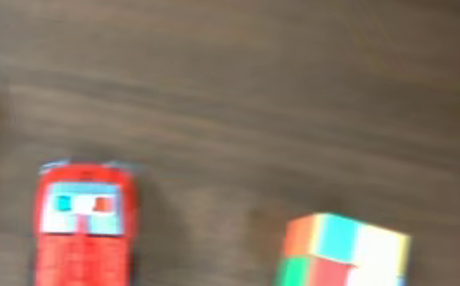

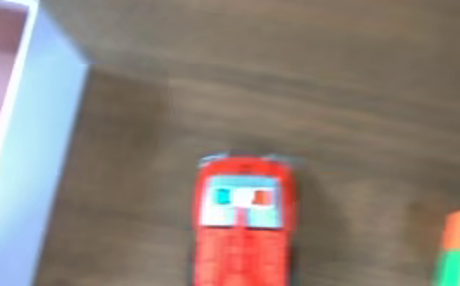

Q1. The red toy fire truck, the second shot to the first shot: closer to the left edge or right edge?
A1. Left edge.

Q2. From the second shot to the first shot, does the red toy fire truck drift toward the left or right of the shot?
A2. Left.

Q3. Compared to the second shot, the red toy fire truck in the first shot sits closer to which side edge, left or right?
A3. Left.

